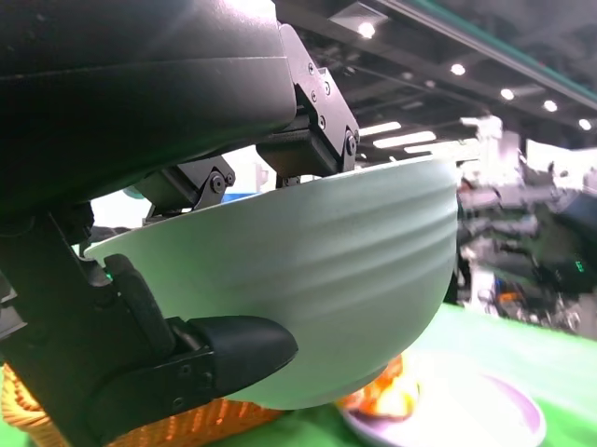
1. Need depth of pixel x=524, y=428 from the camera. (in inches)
12.9 in.
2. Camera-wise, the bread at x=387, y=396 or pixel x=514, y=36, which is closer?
The bread at x=387, y=396.
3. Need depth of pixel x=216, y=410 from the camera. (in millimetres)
318 mm.
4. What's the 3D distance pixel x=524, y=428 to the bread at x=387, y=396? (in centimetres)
12.7 cm.
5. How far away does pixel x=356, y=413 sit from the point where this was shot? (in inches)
14.8 in.
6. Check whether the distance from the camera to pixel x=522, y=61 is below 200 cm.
Nope.
